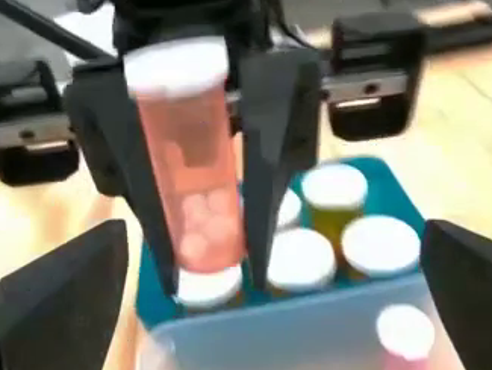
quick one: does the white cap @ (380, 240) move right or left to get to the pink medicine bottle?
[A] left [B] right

A

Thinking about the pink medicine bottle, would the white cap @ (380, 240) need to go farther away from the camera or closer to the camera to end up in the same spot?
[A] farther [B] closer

B

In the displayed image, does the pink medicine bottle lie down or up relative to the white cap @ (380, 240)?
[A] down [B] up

B

